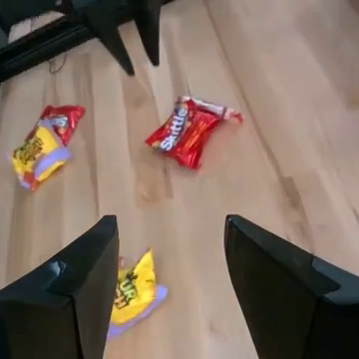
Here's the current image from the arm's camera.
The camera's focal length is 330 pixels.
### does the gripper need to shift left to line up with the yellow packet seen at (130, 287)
yes

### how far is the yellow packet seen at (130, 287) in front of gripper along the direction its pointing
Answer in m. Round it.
0.13 m

